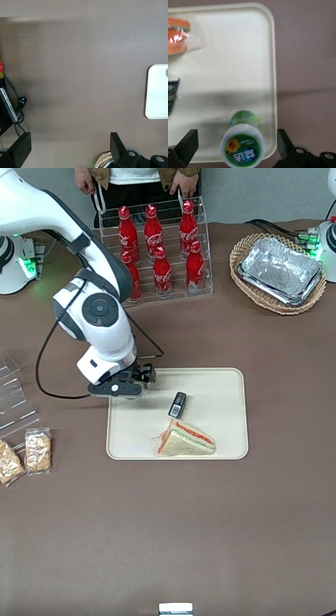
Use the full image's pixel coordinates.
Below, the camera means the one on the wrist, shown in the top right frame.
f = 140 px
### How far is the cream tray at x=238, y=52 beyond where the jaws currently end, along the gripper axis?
Around 8.8 cm to go.

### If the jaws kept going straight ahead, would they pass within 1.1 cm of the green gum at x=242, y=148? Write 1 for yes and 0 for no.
0

